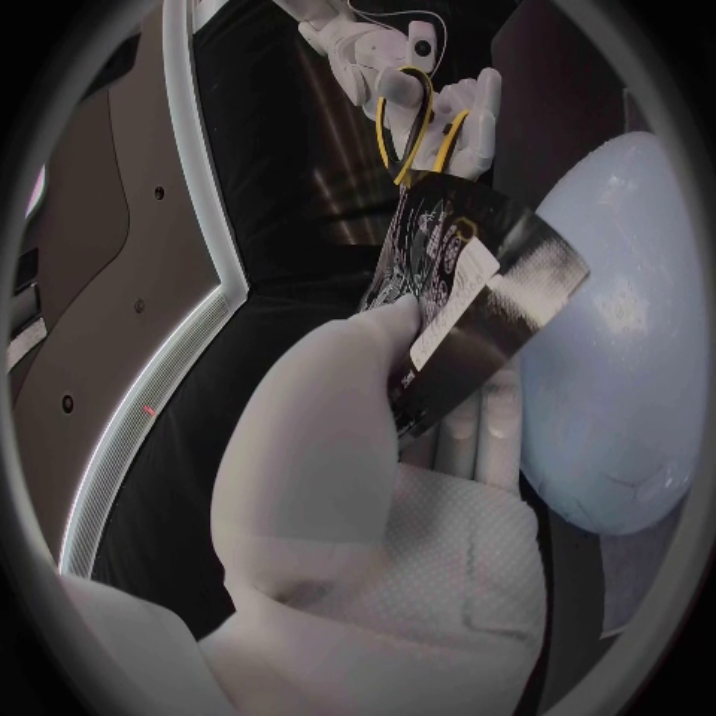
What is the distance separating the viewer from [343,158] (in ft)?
2.608

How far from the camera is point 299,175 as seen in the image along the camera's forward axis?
2.825 ft

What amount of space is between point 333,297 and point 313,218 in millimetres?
390

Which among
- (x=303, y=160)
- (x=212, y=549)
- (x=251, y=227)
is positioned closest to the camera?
(x=212, y=549)

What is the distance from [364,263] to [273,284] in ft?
2.234

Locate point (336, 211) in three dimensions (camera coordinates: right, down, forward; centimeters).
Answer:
(-12.7, -63.1, 97.8)

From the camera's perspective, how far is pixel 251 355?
3.371ft

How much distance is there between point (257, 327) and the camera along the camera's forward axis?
117.4 centimetres

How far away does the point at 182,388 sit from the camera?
935 millimetres

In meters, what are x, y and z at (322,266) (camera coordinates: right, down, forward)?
(-0.232, -0.461, 1.211)

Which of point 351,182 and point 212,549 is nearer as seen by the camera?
point 212,549

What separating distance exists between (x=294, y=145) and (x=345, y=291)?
708mm

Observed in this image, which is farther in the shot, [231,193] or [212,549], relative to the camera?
[231,193]

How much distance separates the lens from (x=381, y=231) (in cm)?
102.1

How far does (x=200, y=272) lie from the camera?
1010mm

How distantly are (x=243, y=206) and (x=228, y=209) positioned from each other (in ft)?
0.430

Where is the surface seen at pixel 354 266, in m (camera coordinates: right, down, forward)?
(-0.035, -0.445, 1.180)

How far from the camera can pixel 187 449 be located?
700 mm

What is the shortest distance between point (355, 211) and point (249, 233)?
0.712m

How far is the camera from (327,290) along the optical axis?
1226 millimetres

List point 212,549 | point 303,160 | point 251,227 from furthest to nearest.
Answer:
point 251,227
point 303,160
point 212,549

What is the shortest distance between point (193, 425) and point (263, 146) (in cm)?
117.8
